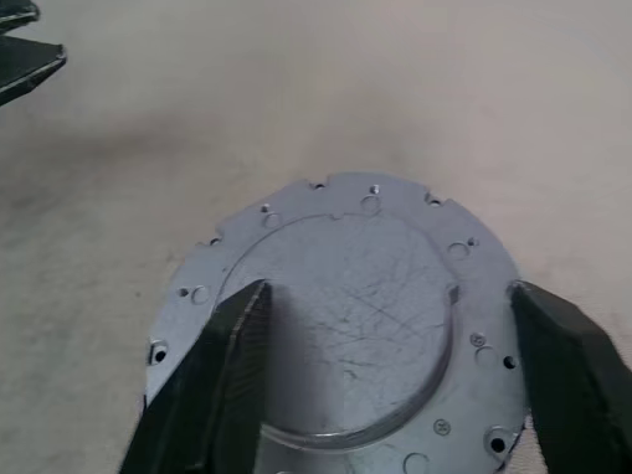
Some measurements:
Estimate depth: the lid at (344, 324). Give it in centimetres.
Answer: About 9.9 centimetres
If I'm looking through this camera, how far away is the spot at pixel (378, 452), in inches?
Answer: About 3.4 inches
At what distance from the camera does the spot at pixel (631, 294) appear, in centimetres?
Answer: About 14.1 centimetres
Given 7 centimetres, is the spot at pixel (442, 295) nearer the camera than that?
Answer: No
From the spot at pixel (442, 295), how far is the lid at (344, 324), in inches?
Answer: About 0.8 inches
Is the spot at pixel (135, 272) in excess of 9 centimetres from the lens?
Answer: Yes
